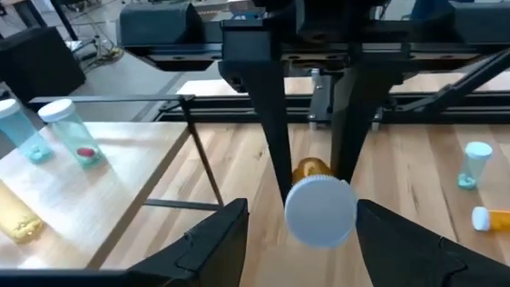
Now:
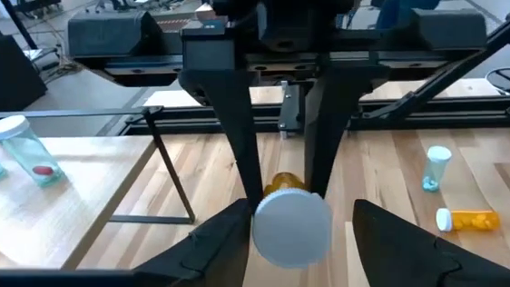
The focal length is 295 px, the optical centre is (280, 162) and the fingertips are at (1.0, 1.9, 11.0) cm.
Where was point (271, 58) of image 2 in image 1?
[304, 48]
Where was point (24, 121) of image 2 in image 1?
[71, 104]
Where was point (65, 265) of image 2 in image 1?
[104, 244]
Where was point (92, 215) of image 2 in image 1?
[129, 197]
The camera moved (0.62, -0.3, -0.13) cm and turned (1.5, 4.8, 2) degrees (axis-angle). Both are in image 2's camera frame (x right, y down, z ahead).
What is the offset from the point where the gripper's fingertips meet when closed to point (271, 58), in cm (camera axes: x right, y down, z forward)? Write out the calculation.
Match in image 1: (304, 48)
Lens distortion: small
Corrected for the turn = (304, 48) rotated by (-1.5, -4.8, -2) degrees = (275, 57)
Parallax in x = 275 − 271 = 4 px, too small to triangulate
Estimated depth ≈ 13.6 cm
Right of the camera = (x − centre x) × depth ÷ focal length = (271 − 280) × 13.6 ÷ 295 = -0.4 cm
Down from the camera = (y − centre y) × depth ÷ focal length = (58 − 162) × 13.6 ÷ 295 = -4.8 cm
Offset = (right, down, depth) − fingertips = (-0.4, -4.8, 13.6) − (1.0, 1.9, 11.0) = (-1.4, -6.7, 2.6) cm
Would closing now pinch that exact spot? no
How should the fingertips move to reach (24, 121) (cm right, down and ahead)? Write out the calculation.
Match in image 1: (71, 104)
Lens distortion: small
Corrected for the turn = (71, 104) rotated by (-1.5, -4.8, -2) degrees = (31, 117)
Parallax in x = 31 − 24 = 7 px, too small to triangulate
Estimated depth ≈ 24.0 cm
Right of the camera ≈ -21.1 cm
Down from the camera ≈ -3.4 cm
Offset = (right, down, depth) − fingertips = (-21.1, -3.4, 24.0) − (1.0, 1.9, 11.0) = (-22.1, -5.3, 13.0) cm
Would closing now pinch that exact spot? no
